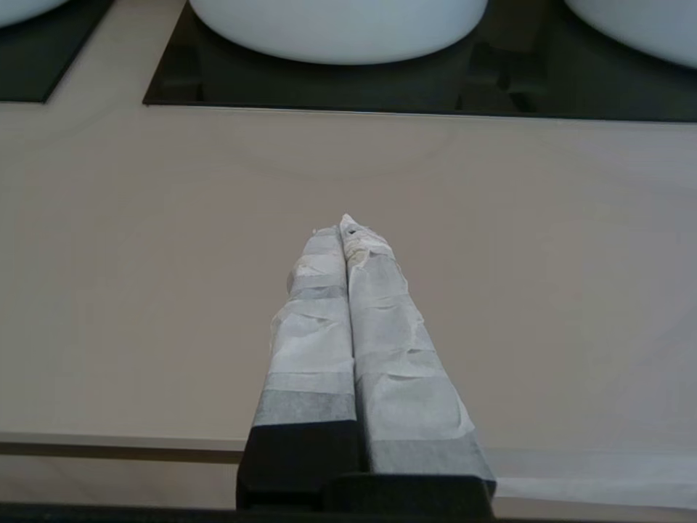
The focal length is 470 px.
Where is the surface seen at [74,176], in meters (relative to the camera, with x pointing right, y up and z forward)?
(-0.188, 0.058, 0.303)

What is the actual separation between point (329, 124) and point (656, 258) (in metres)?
0.23

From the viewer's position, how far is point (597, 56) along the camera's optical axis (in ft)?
1.40

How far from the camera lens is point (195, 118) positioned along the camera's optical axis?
347 mm

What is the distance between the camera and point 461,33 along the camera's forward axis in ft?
1.39

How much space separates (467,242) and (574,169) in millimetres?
108

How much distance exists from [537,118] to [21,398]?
38.1 centimetres

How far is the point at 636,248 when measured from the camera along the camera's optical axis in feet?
0.96

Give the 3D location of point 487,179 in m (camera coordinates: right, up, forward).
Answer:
(0.092, 0.055, 0.323)

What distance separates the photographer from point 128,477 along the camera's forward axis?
0.637ft

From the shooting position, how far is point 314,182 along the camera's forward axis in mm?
312

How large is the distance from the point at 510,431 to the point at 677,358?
0.10m

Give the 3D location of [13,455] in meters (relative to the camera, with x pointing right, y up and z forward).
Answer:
(-0.150, -0.087, 0.194)

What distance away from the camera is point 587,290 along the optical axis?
0.27 meters

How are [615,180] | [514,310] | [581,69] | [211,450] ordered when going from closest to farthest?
[211,450], [514,310], [615,180], [581,69]

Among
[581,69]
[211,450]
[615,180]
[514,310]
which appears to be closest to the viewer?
[211,450]

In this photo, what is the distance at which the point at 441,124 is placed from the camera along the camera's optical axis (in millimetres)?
356

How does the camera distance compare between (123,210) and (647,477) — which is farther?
(123,210)

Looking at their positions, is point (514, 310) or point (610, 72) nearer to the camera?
point (514, 310)

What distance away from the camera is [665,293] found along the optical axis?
0.900 ft

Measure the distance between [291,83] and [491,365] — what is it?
0.27 meters

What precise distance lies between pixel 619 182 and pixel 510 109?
3.78 inches
